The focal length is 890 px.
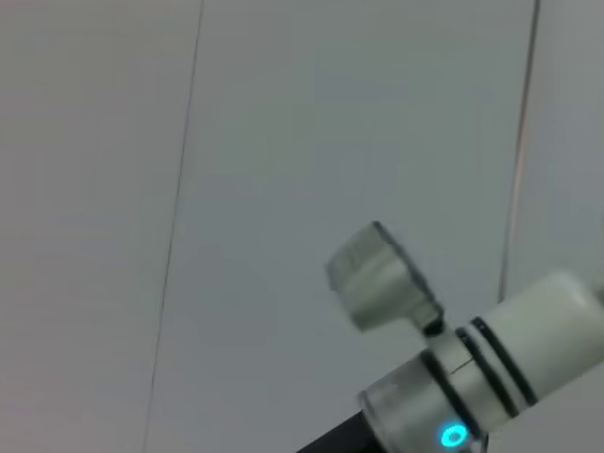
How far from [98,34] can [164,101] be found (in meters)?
0.13

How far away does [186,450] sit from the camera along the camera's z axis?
0.94 m

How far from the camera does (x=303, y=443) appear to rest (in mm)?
890

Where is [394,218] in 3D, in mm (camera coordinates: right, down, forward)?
(91, -8, 877)

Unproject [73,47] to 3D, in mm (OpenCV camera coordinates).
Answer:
(-268, -210, 1065)

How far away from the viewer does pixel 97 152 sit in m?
1.03

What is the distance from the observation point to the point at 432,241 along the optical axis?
85.9 centimetres

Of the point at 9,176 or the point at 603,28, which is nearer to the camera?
the point at 603,28

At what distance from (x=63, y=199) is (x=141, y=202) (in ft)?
0.35

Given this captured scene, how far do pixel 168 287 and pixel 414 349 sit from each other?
11.30 inches

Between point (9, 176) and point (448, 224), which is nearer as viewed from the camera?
point (448, 224)

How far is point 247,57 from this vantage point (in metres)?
0.97

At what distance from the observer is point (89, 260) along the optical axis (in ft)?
3.35

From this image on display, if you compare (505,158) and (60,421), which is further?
(60,421)

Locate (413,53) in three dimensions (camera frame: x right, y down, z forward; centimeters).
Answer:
(11.0, -17.1, 89.1)

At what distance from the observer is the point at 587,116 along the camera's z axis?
81.4cm

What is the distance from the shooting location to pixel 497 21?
85.9cm

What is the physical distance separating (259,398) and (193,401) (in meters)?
0.08

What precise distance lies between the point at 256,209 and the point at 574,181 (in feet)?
1.06

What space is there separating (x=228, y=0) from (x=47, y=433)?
530 mm

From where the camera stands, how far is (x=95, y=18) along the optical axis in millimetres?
1057
